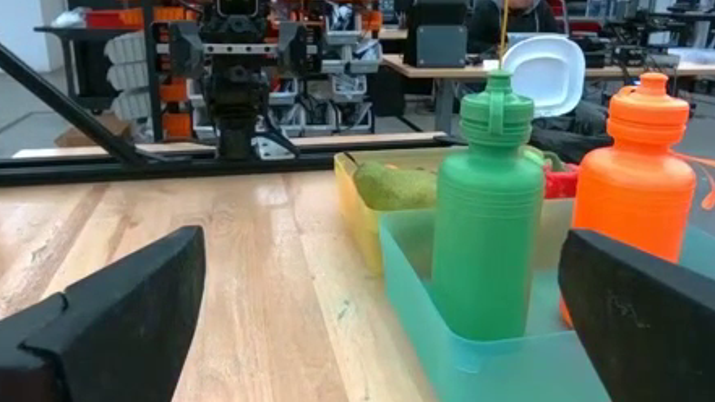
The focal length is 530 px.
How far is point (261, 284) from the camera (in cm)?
47.0
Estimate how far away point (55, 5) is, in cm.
476.4
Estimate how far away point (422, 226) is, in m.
0.459
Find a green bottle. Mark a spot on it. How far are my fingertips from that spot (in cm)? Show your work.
Where the fingertips would meet: pixel (379, 246), depth ~ 10.9 cm
Green bottle: pixel (490, 177), depth ~ 33.9 cm
Ahead = object depth - fingertip depth = 33.9 - 10.9 = 23.0 cm
Right of the fingertips ~ 9.4 cm
Down from the fingertips ~ -0.6 cm
Total distance = sqrt(ahead**2 + right**2 + down**2) = sqrt(23.0**2 + 9.4**2 + (-0.6)**2) = 24.9 cm
